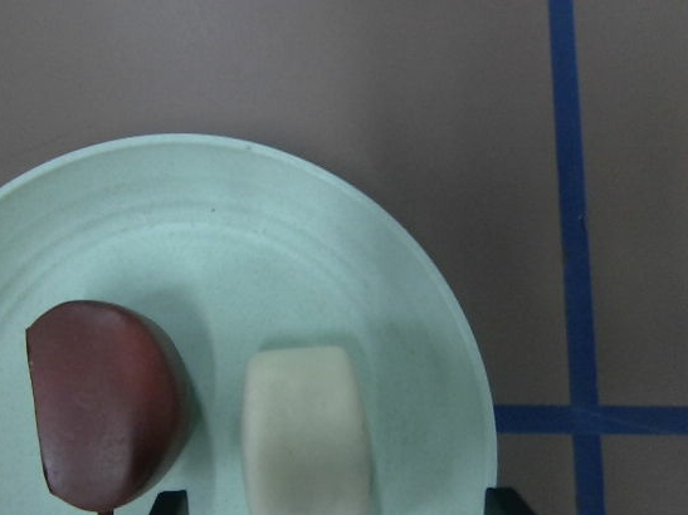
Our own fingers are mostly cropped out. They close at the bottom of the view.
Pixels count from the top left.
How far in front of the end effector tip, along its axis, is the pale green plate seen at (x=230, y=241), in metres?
0.056 m
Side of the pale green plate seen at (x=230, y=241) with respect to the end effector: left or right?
left
